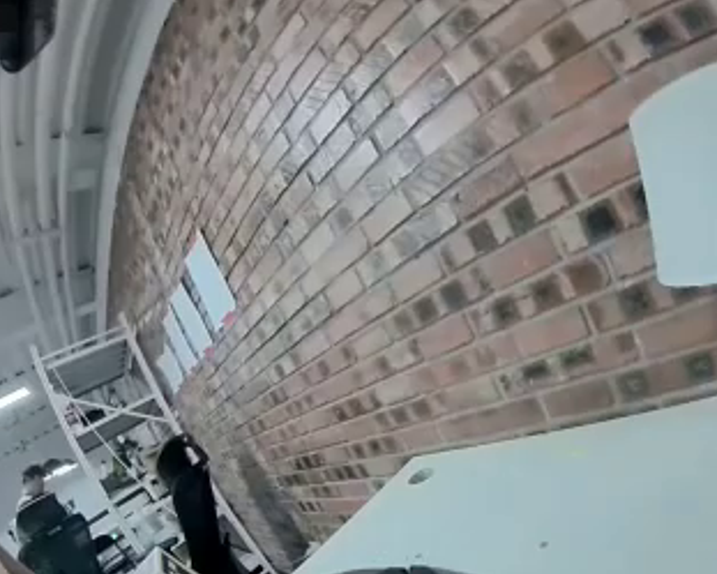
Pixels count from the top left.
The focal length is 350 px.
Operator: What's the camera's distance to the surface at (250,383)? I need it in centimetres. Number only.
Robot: 119.9
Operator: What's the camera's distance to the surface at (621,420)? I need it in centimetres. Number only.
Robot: 40.8
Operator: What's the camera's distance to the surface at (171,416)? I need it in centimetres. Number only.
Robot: 200.9
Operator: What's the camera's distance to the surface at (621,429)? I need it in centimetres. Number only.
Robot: 38.5
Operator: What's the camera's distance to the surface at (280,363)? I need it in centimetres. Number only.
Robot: 102.7
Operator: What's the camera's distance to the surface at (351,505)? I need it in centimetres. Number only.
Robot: 97.1
